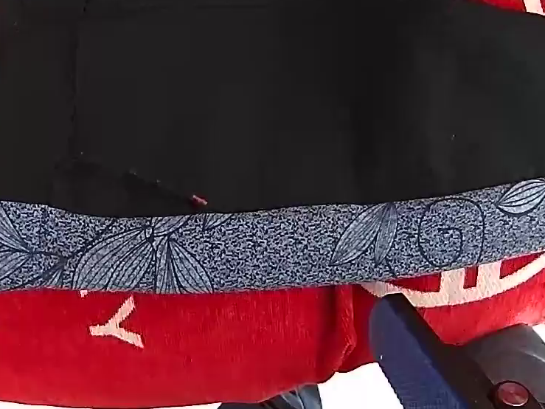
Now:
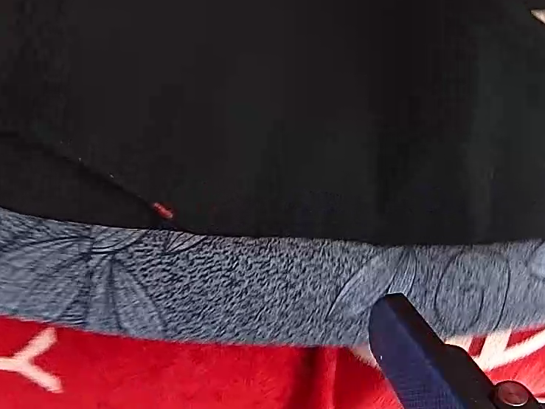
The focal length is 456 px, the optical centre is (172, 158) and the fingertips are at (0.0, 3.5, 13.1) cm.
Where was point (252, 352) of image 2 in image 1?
[282, 294]
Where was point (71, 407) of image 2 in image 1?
[149, 360]
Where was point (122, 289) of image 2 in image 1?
[178, 258]
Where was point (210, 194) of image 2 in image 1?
[230, 183]
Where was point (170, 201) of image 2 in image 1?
[202, 193]
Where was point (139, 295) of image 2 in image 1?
[190, 261]
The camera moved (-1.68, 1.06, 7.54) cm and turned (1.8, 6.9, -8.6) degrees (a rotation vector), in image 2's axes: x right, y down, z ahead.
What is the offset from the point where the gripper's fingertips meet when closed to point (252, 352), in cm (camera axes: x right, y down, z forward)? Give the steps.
Match in image 1: (282, 294)
Lens distortion: large, but it mostly cancels out here
Corrected for the turn = (282, 294) rotated by (-1.8, -6.9, 8.6) degrees = (204, 318)
Disparity in x = 204 - 252 = -48 px
Pixels from centre = 204 - 172 = 32 px
Depth = (focal length × move right - pixels from centre × move ahead) / disparity = (456 × (-1.68) - 32 × 7.54) / (-48) = (-766.08 - 241.28) / (-48) = -1007.36 / (-48) = 21.0 cm
Right of the camera ≈ 4.0 cm
Down from the camera ≈ 9.7 cm
Offset = (right, down, depth) - fingertips = (4.0, 9.7, 21.0) - (0.0, 3.5, 13.1) = (4.0, 6.2, 7.9) cm
Would the fingertips close on that exact spot? no
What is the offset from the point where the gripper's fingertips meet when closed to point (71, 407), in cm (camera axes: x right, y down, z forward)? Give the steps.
Match in image 1: (149, 360)
Lens distortion: too large to triangulate
Depth ≈ 20.5 cm
Right of the camera ≈ -5.2 cm
Down from the camera ≈ 12.8 cm
Offset = (right, down, depth) - fingertips = (-5.2, 12.8, 20.5) - (0.0, 3.5, 13.1) = (-5.2, 9.3, 7.4) cm
Would the fingertips close on that exact spot? no
